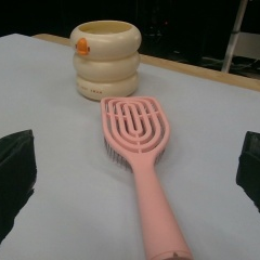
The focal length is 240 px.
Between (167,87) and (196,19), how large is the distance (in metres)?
1.519

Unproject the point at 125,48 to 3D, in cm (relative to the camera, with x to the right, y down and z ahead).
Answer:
(-0.7, -11.0, 31.7)

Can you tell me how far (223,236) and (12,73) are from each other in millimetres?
436

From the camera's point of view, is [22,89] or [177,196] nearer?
[177,196]

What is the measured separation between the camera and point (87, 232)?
0.193 m

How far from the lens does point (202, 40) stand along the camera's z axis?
5.489 ft

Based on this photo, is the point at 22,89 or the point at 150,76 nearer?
the point at 22,89

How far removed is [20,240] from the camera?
0.184 m

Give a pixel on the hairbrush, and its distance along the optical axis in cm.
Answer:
(134, 122), 26.6 cm

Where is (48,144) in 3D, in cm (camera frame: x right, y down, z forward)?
(-9.9, 1.8, 27.7)

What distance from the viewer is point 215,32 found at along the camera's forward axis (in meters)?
1.778

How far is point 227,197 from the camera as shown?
22.8cm

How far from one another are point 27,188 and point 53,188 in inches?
6.19

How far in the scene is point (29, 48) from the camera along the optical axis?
559 mm

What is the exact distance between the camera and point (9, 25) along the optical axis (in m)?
0.975

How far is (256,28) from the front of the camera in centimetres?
172.2

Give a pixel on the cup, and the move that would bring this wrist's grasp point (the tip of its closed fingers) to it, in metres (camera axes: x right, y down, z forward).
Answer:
(106, 60), offset (-0.032, -0.101, 0.205)

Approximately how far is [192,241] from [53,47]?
533 mm

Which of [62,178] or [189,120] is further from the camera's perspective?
[189,120]
